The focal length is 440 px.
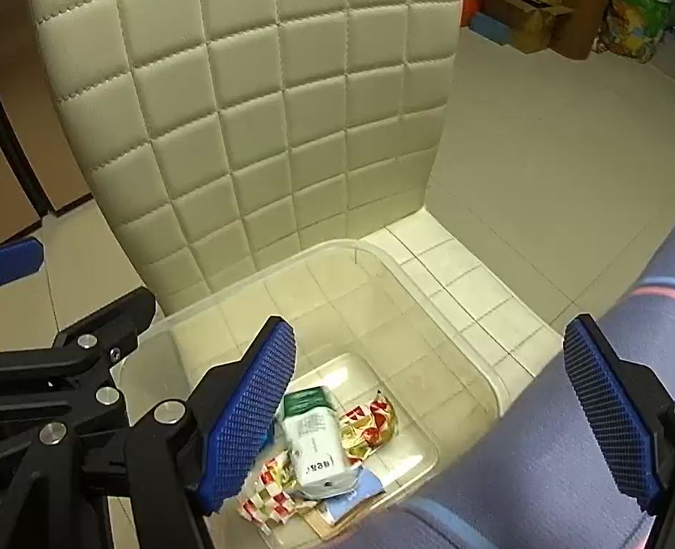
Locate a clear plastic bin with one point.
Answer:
[466,358]

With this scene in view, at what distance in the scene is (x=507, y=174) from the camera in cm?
131.7

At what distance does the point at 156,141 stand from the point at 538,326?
47.4cm

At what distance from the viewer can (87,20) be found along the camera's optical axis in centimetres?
23.3

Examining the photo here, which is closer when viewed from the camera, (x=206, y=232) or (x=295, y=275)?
(x=295, y=275)

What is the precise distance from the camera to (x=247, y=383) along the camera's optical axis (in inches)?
3.76

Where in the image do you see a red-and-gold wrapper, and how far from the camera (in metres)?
(369, 423), 0.435 metres

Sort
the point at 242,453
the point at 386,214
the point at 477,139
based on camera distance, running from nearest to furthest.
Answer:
the point at 242,453 → the point at 386,214 → the point at 477,139

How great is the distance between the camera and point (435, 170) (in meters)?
1.33

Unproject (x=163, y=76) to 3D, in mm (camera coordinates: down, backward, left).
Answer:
(-143, -298, 141)

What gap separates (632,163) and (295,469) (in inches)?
62.86

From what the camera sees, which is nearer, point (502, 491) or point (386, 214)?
point (502, 491)

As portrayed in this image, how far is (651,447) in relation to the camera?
0.201ft

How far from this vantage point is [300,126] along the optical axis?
40.7 centimetres

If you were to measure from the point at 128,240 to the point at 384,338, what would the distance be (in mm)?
267

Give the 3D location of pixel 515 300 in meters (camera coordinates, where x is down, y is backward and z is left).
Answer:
(0.037, -0.539, -0.227)

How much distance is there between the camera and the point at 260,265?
1.735 feet

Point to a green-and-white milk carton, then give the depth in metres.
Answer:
[312, 440], 0.388 metres

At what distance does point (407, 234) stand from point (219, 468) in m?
0.54

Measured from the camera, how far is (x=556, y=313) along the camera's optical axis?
102.9 cm
